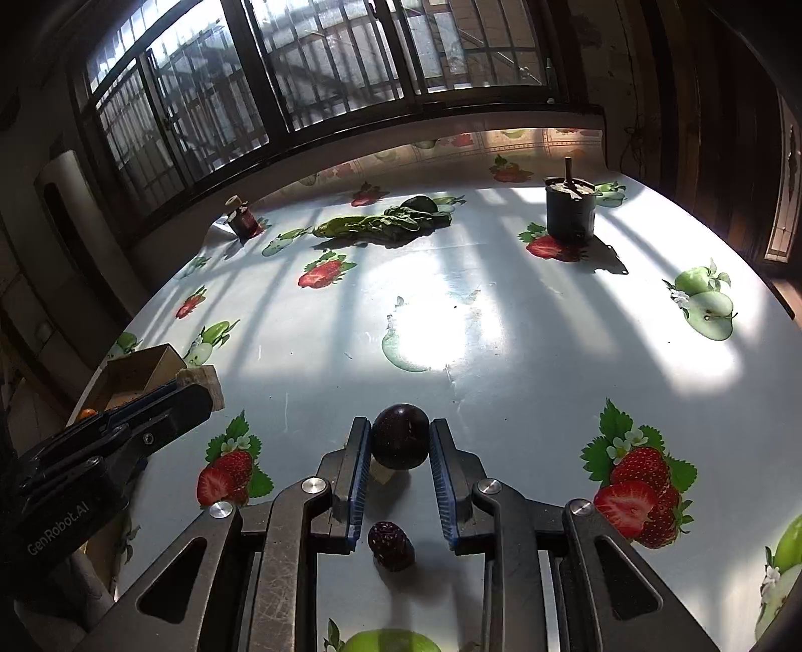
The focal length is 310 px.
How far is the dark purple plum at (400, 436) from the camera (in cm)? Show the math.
Real size ≈ 2.7 cm
Edges: (400, 403), (400, 470)
Size in the image = 470 − 403 = 67 px
Depth = focal length × real size / size in the image = 310 × 2.7 / 67 = 12.5 cm
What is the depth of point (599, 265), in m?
0.242
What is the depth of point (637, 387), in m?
0.151
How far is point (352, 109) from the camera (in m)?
1.018
